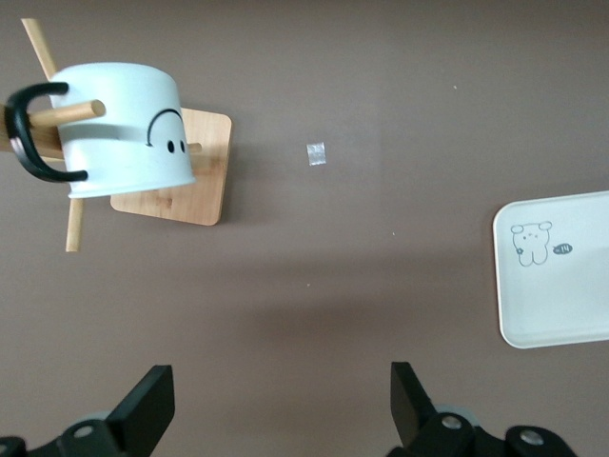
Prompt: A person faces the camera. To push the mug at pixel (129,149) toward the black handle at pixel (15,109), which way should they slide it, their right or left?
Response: Right.

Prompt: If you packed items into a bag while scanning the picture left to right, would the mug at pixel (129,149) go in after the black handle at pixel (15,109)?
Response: Yes.

